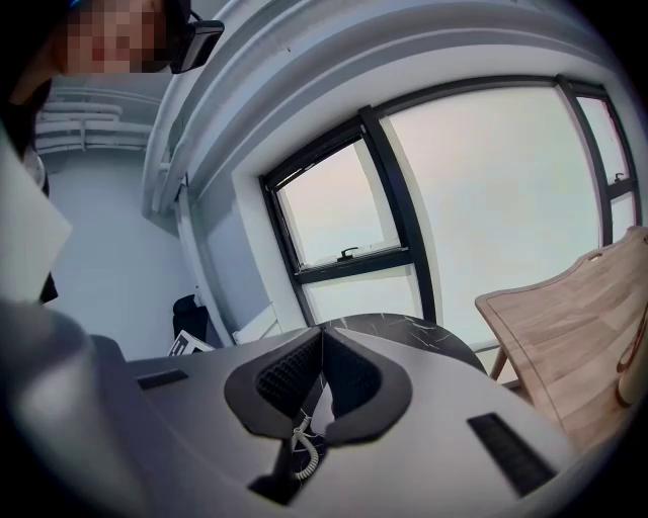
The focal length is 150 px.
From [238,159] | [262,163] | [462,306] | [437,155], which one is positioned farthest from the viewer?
[262,163]

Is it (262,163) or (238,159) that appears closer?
(238,159)

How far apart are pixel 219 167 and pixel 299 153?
66.3cm

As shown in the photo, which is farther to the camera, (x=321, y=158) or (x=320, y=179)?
(x=320, y=179)

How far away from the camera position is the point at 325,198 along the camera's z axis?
1.03 meters

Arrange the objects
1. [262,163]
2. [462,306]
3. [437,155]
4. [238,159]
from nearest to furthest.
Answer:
[437,155] → [462,306] → [238,159] → [262,163]

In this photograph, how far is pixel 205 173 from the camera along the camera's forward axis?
1.05 m

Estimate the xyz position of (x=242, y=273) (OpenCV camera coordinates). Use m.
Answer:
(-0.625, 0.133, 1.077)

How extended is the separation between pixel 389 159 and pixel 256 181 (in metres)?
0.99

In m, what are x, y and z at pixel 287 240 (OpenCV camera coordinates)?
(-0.297, -0.125, 1.178)

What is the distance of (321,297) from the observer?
3.988ft

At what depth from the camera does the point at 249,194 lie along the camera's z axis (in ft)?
3.38

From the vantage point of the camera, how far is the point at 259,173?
3.568 feet

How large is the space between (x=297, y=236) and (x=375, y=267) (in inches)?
25.69

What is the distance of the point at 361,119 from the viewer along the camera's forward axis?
2.348ft

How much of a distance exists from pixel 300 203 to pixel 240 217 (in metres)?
0.45

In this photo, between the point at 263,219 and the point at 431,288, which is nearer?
the point at 431,288

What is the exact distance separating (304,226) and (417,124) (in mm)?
1028

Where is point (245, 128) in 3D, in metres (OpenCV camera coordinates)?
(-0.526, -0.846, 0.774)

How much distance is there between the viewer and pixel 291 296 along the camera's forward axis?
3.810ft

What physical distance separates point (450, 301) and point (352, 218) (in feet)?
2.74

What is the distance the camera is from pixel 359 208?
0.95 m

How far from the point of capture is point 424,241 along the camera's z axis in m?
0.80
